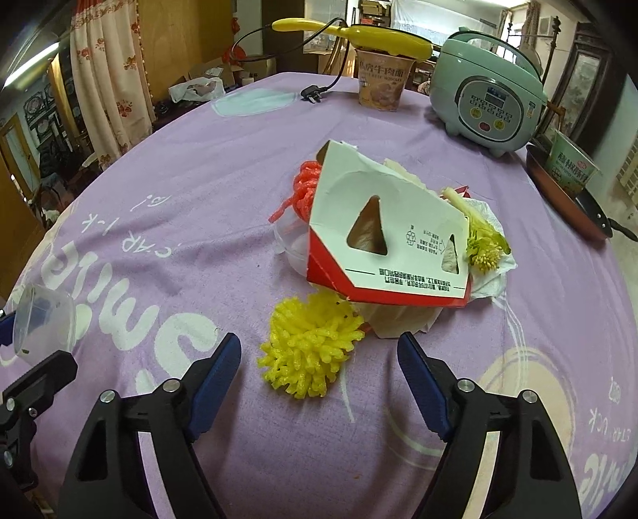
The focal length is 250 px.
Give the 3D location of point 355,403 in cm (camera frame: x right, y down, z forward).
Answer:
(1.9, 7.2, 11.9)

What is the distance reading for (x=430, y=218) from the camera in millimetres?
112

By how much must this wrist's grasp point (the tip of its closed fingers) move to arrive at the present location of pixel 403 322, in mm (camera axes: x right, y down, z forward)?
(46, -8, 1)

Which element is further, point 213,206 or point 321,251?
point 213,206

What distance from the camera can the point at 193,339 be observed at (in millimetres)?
133

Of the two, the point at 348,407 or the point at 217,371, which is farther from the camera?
the point at 348,407

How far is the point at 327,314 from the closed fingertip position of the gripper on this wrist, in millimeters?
39

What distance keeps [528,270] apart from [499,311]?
0.254 feet

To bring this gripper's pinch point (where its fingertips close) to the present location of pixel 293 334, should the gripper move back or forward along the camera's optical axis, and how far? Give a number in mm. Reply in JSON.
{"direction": "back", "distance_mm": 32}

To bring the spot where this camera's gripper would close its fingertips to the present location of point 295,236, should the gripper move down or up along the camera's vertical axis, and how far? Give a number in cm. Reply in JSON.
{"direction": "up", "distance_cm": 5.7}

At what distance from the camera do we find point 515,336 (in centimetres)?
14.0

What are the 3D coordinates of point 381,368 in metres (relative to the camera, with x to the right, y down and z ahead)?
(0.035, 0.056, 0.131)

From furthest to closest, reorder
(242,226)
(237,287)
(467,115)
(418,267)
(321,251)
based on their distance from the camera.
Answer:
(467,115) > (242,226) > (237,287) > (418,267) > (321,251)

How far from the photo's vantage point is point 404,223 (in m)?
0.102

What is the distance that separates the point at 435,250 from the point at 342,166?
6.7cm

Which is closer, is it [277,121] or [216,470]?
[216,470]

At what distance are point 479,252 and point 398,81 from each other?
36.9cm

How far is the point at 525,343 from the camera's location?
13.6 centimetres

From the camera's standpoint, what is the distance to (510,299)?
0.519 ft

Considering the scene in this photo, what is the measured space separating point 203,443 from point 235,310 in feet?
0.279

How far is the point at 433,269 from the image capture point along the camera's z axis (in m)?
0.113

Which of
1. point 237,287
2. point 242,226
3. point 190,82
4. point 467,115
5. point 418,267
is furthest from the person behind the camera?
point 190,82

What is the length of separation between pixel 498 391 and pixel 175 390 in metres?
0.182

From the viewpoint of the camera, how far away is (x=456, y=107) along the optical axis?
27.5cm

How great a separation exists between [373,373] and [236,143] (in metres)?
0.289

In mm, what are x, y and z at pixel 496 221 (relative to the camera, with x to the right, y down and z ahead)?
(131, -37, 146)

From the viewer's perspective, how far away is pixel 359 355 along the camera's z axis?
0.135 metres
